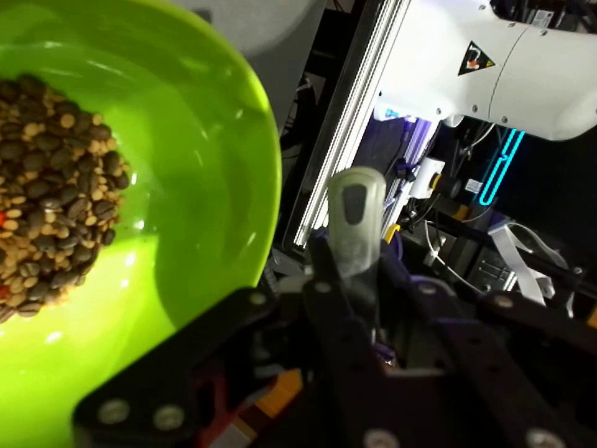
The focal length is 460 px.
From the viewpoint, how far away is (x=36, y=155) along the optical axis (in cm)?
17.9

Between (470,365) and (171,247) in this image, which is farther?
(171,247)

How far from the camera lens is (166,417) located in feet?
0.272

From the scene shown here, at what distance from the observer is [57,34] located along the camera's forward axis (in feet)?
0.516

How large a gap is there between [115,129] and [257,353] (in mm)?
138

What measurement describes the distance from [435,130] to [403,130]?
88mm

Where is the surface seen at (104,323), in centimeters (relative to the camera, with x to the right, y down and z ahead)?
(-10.1, 5.2, 23.1)

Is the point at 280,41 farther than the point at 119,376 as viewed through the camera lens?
Yes

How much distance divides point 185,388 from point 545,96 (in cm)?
54.4

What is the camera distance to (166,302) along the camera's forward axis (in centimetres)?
23.5

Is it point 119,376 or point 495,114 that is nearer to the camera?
point 119,376

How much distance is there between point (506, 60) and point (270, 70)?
34.5 centimetres

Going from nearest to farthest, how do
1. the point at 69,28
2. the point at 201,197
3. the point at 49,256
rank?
the point at 69,28, the point at 49,256, the point at 201,197

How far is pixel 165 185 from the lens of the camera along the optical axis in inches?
9.06

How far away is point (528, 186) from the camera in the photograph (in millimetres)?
1184

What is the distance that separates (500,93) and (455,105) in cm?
5.6

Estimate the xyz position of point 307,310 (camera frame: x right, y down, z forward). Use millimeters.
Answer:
(2, 22, 115)

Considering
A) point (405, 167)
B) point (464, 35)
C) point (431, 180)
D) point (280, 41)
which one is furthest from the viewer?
point (431, 180)

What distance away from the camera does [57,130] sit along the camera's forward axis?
182mm

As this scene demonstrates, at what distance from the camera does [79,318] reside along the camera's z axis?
227 mm

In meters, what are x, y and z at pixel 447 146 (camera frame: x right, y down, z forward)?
(0.308, -0.161, 0.970)

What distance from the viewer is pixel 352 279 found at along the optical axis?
0.496 feet

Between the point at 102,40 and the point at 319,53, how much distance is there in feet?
1.604
